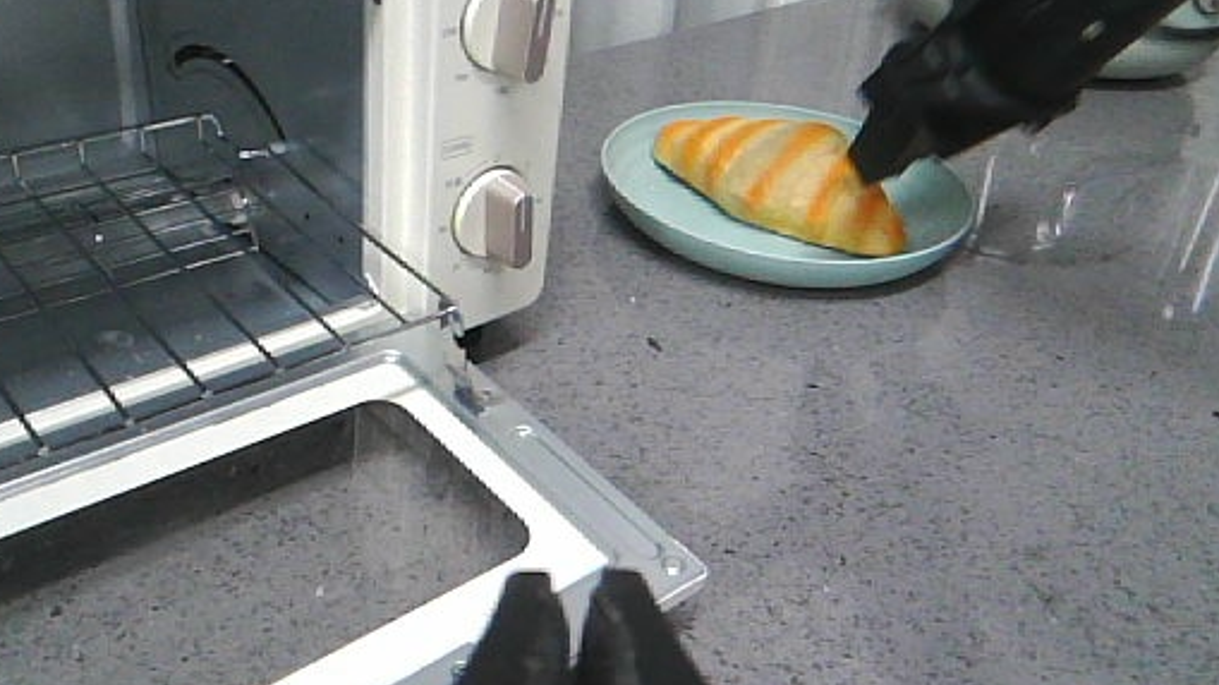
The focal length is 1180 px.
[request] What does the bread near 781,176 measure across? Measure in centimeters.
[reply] 6.2
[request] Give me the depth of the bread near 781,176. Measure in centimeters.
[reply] 60.5
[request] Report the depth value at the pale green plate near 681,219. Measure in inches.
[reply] 24.4
